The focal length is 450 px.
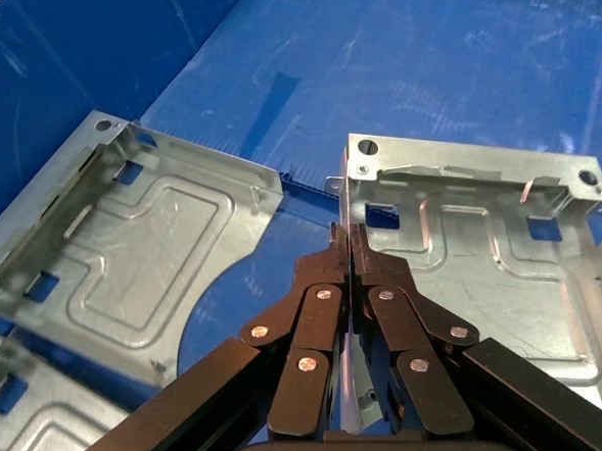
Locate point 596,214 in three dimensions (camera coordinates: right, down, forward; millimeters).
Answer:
(124, -5, 181)

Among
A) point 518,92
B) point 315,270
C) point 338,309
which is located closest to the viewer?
point 338,309

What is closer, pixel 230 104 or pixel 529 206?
pixel 529 206

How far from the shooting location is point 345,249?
14.4 centimetres

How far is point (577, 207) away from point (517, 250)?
0.099ft

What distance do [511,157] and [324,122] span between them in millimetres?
119

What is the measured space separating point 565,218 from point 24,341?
24.7 centimetres

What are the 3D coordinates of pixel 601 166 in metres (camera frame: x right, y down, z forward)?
(0.160, -0.031, 0.230)

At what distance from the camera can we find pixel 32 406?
192 millimetres

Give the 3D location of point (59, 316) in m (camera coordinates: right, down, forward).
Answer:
(-0.114, 0.044, 0.214)

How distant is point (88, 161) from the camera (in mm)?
236

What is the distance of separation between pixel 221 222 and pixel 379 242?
94mm

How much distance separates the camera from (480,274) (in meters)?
0.174

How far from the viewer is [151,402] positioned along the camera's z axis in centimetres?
7.9

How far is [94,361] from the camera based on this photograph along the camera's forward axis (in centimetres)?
20.3

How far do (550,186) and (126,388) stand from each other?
198 millimetres

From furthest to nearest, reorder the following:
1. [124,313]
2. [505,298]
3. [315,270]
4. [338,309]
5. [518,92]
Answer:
1. [518,92]
2. [124,313]
3. [505,298]
4. [315,270]
5. [338,309]

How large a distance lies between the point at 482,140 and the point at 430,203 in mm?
88

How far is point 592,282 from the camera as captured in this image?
0.173m

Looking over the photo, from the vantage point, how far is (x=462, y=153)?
0.173 meters

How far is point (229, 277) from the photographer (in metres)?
0.220

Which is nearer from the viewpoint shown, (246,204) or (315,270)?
(315,270)
